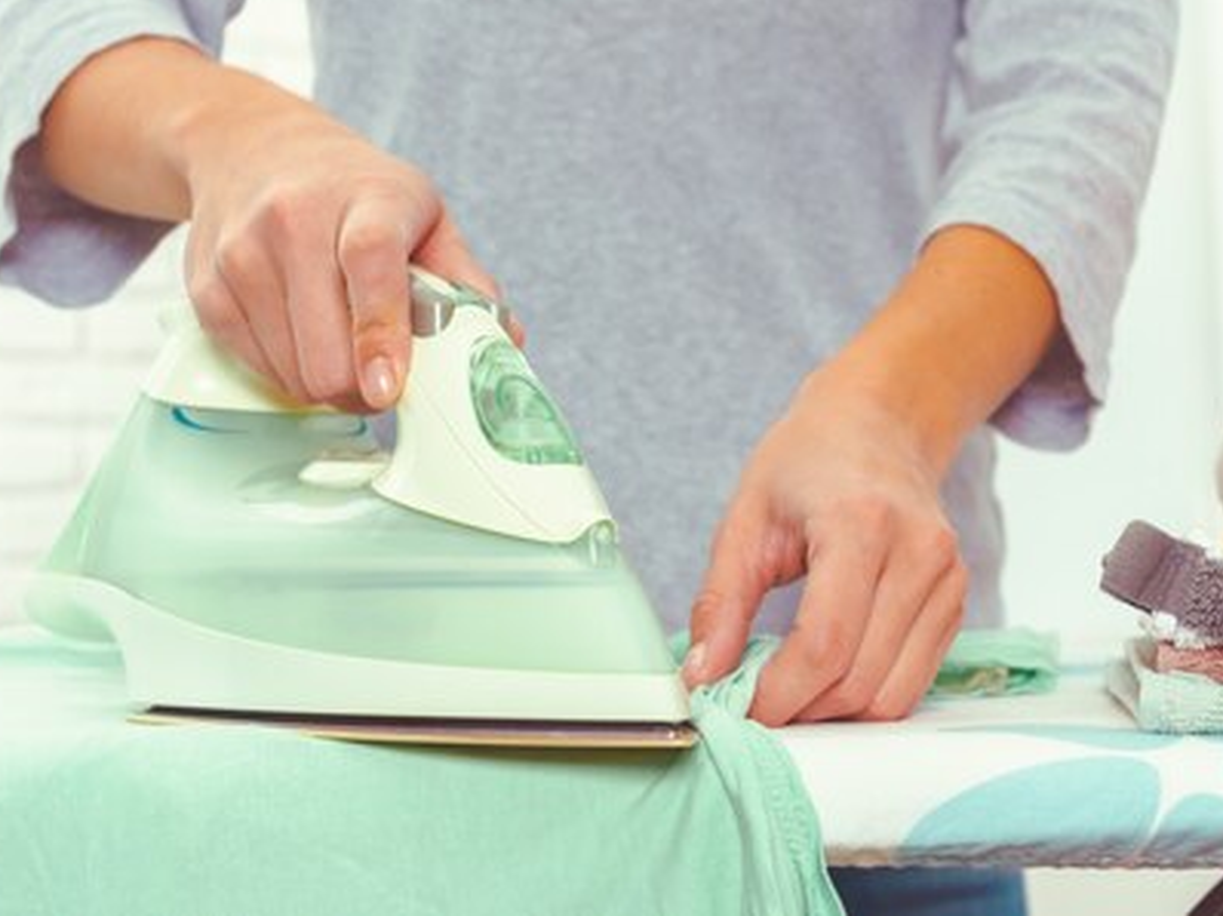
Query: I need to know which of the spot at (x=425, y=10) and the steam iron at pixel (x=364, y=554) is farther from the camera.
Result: The spot at (x=425, y=10).
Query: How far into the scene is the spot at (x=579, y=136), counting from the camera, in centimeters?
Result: 187.1 cm.
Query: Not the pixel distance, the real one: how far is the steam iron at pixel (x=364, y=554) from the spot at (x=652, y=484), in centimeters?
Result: 56.1 cm.
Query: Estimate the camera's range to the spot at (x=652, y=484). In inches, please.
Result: 73.2 in.
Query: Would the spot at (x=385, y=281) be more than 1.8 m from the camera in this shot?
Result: No.
